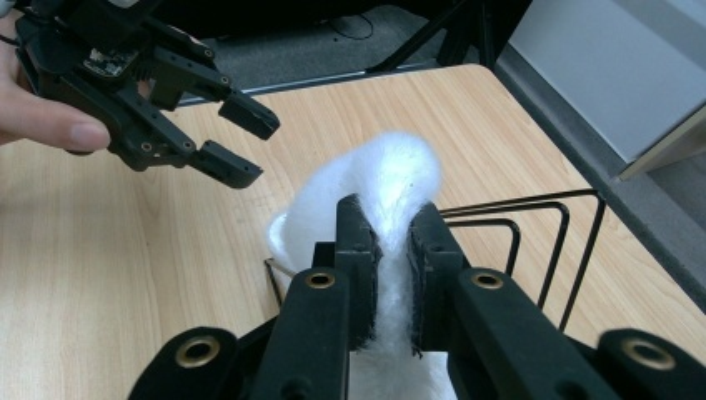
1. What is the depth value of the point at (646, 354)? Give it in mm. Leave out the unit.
53
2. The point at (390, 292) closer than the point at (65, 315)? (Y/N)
Y.
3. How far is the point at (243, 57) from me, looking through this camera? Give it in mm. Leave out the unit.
1419
